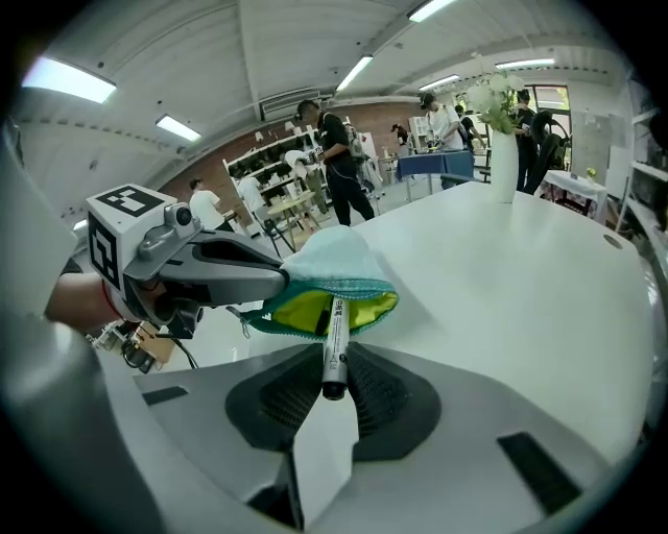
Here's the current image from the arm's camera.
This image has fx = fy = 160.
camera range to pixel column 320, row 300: 16.2 centimeters
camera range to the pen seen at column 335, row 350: 10.4 centimeters
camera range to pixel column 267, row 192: 335.0 centimeters
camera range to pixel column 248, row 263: 12.5 centimeters
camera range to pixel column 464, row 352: 11.2 centimeters
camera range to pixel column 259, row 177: 304.6 centimeters
